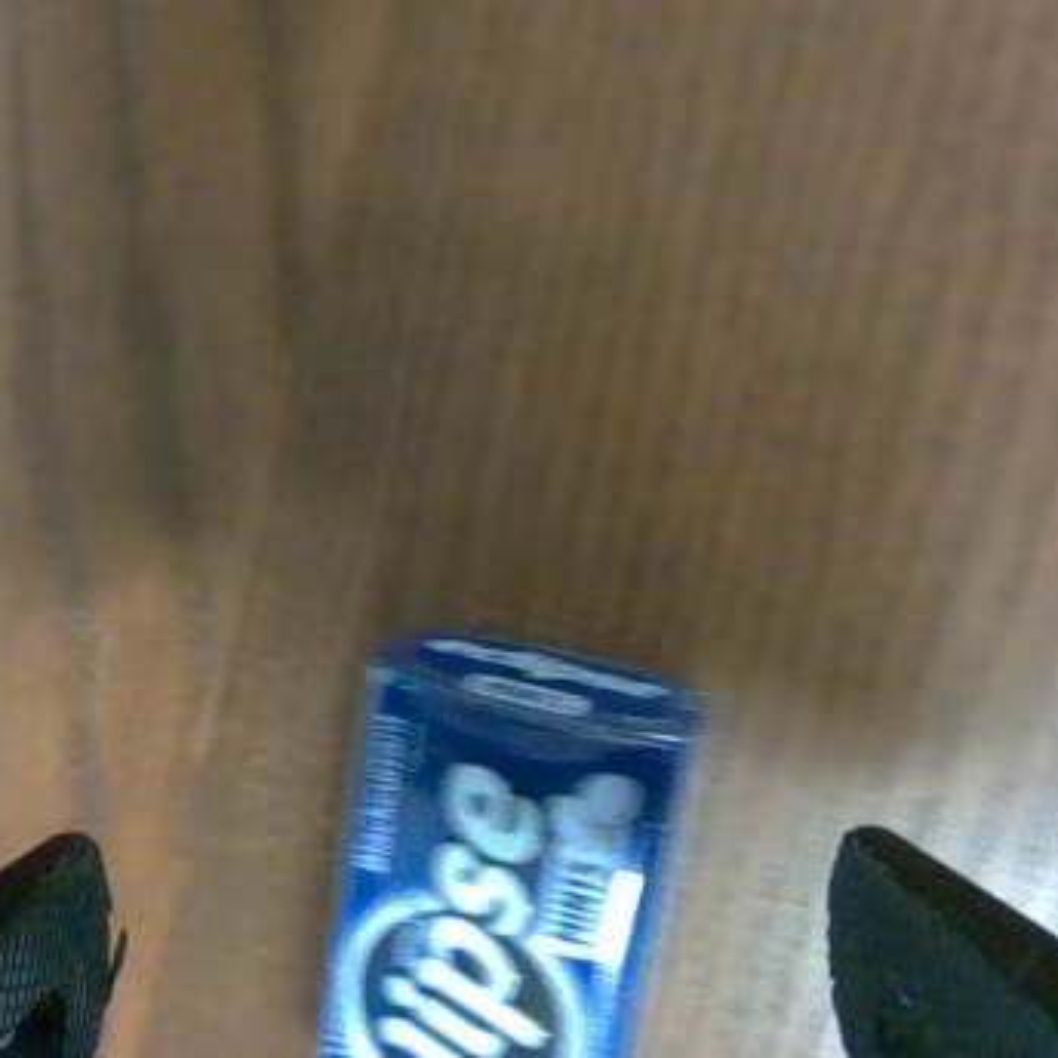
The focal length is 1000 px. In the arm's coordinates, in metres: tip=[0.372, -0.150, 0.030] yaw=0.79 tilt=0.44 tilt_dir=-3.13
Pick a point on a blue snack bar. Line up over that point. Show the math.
Blue snack bar: at (515, 795)
Spot straight below the gripper: (508, 837)
Error right in the picture ≈ 0.001 m
Error up in the picture ≈ 0.005 m
Picture right, in the arm's axes = (cos(yaw), sin(yaw)) = (cos(0.79), sin(0.79)) = (0.704, 0.710)
Picture up, in the arm's axes = (-sin(yaw), cos(yaw)) = (-0.710, 0.704)
Move = error right × picture right + error up × picture up = 0.001 × (0.704, 0.710) + 0.005 × (-0.710, 0.704) = (-0.003, 0.004) m
Goal = tip + move = (0.372, -0.150) + (-0.003, 0.004) = (0.369, -0.146) m
Length of the move = √((-0.003)² + 0.004²) = 0.005 m
Already lined up (within 0.02 m)? 0.005 < 0.02, so yes
